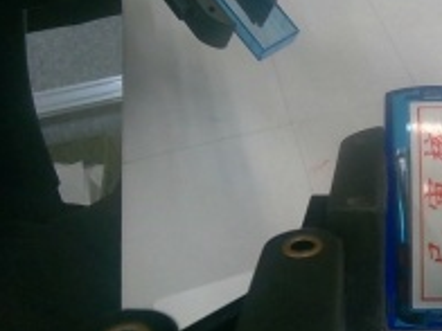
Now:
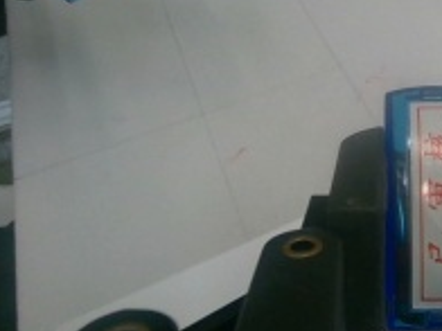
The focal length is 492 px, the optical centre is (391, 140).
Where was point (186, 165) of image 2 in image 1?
[274, 169]
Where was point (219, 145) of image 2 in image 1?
[306, 154]
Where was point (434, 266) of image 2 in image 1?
moved
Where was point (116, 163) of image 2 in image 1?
[212, 159]
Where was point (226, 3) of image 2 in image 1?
[317, 23]
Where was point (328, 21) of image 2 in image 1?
[410, 50]
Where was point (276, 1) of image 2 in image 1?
[363, 26]
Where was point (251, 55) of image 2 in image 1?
[338, 74]
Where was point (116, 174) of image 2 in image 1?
[212, 169]
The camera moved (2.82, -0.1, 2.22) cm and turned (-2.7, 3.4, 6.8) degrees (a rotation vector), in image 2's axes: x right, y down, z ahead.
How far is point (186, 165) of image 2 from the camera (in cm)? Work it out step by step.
Same point in image 1: (274, 169)
Lens distortion: small
Corrected for the turn = (274, 169) rotated by (2.7, -3.4, -6.8) degrees = (246, 162)
Shift in x = 246 - 186 = 60 px
Pixels from centre = 246 - 391 = -145 px
Depth = (focal length × move right - pixels from centre × move ahead) / shift = (492 × 2.82 - (-145) × 2.22) / 60 = (1387.44 - (-321.9)) / 60 = 1709.34 / 60 = 28.5 cm
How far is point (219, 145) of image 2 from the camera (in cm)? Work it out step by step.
Same point in image 1: (306, 154)
Lens distortion: small
Corrected for the turn = (306, 154) rotated by (2.7, -3.4, -6.8) degrees = (277, 143)
Shift in x = 277 - 219 = 58 px
Pixels from centre = 277 - 391 = -114 px
Depth = (focal length × move right - pixels from centre × move ahead) / shift = (492 × 2.82 - (-114) × 2.22) / 58 = (1387.44 - (-253.08)) / 58 = 1640.52 / 58 = 28.3 cm
